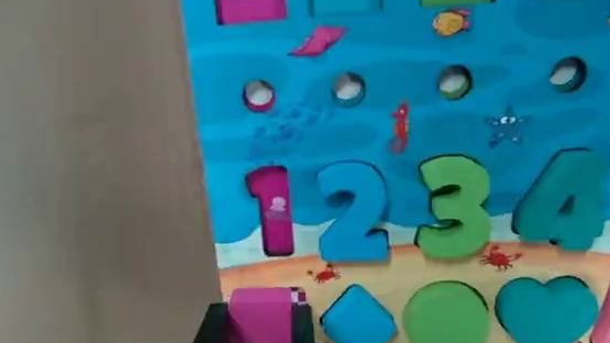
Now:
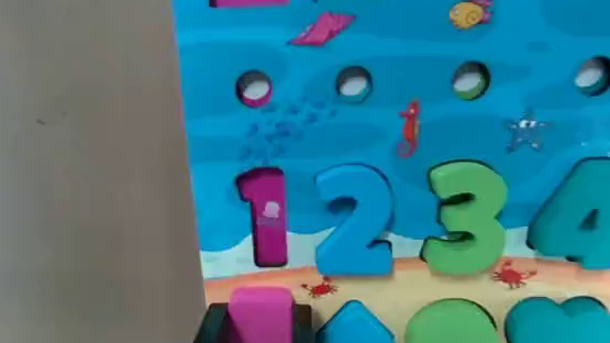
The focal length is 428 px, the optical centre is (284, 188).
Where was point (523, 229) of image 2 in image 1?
[508, 215]
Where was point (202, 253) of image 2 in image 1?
[217, 245]
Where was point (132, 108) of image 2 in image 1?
[151, 116]
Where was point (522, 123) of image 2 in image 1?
[503, 120]
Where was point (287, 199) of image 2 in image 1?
[291, 194]
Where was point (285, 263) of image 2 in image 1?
[291, 252]
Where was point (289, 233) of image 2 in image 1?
[295, 225]
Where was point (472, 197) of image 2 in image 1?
[458, 188]
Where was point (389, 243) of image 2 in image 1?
[385, 231]
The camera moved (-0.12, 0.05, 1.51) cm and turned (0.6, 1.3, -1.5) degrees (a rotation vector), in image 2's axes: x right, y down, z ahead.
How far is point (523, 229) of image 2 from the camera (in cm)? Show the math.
In image 1: (508, 215)
Lens distortion: small
Corrected for the turn = (508, 215) rotated by (-0.6, -1.3, 1.5) degrees = (495, 225)
Disparity in x = 495 - 523 = -28 px
Pixels from centre = 495 - 284 = 211 px
Depth = (focal length * move right - pixels from centre * move ahead) / disparity = (428 * (-0.12) - 211 * 1.51) / (-28) = (-51.36 - 318.61) / (-28) = -369.97 / (-28) = 13.2 cm
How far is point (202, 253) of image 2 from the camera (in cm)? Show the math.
In image 1: (217, 245)
Lens distortion: small
Corrected for the turn = (217, 245) rotated by (-0.6, -1.3, 1.5) degrees = (205, 248)
Disparity in y = 248 - 253 = -5 px, too small to triangulate
Depth by eye: about 14.5 cm
